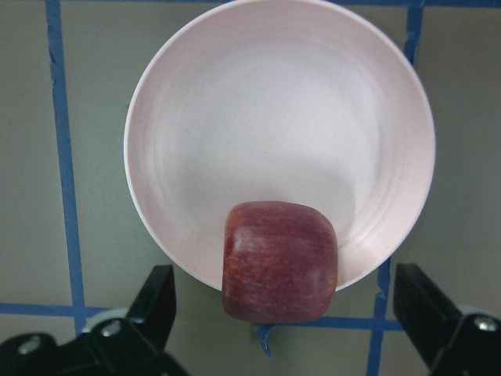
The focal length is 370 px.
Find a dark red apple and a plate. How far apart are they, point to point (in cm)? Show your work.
Dark red apple: at (280, 246), depth: about 19.8 cm
Plate: at (274, 99), depth: about 24.4 cm
Difference in the image plane: about 9.0 cm
Depth difference = 24.4 - 19.8 = 4.6 cm
Distance = sqrt(difference in the image plane^2 + depth difference^2) = sqrt(9.0^2 + 4.6^2) = 10.1 cm
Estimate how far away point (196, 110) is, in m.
0.245
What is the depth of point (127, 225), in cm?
27.4
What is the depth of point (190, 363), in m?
0.300
